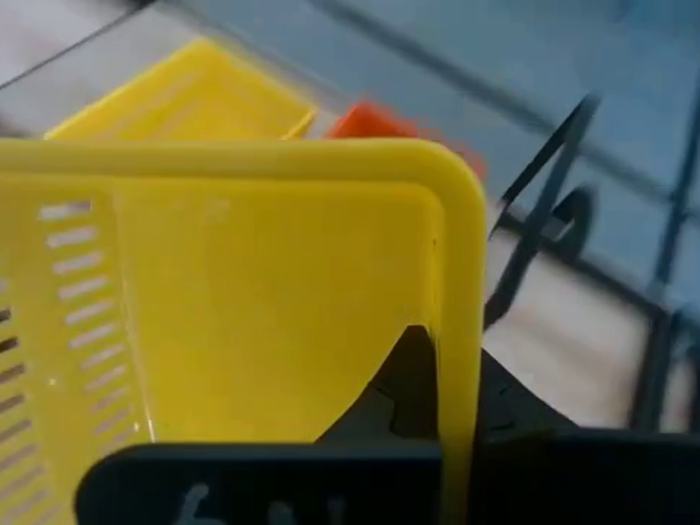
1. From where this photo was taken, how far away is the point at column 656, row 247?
about 1.71 m
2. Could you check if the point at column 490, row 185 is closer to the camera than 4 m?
yep
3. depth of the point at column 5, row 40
about 0.47 m
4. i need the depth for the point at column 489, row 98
about 1.92 m
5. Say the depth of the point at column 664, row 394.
about 0.42 m
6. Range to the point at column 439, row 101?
about 1.85 m
